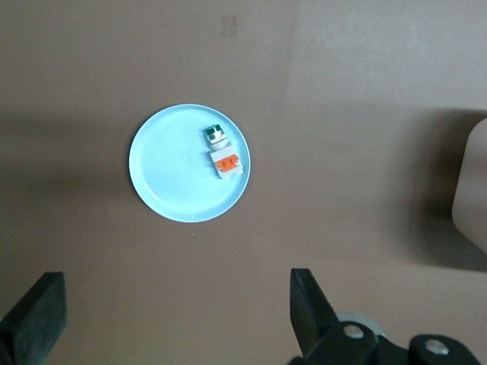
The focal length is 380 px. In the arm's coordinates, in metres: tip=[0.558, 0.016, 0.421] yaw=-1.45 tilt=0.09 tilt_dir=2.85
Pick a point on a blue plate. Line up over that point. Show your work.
Blue plate: pixel (175, 179)
Spot straight below the gripper: (207, 129)
Error right in the image: about -0.051 m
Error up in the image: about -0.078 m
Image right, in the arm's axes = (cos(yaw), sin(yaw)) = (cos(-1.45), sin(-1.45)) = (0.121, -0.993)
Image up, in the arm's axes = (-sin(yaw), cos(yaw)) = (0.993, 0.121)
Move = error right * image right + error up * image up = -0.051 * (0.121, -0.993) + (-0.078) * (0.993, 0.121) = (-0.084, 0.041) m
Goal = tip + move = (0.558, 0.016) + (-0.084, 0.041) = (0.474, 0.057) m
Distance to move = sqrt((-0.084)^2 + 0.041^2) = 0.093 m
Lined up to begin with (within 0.02 m)? 0.093 >= 0.02, so no
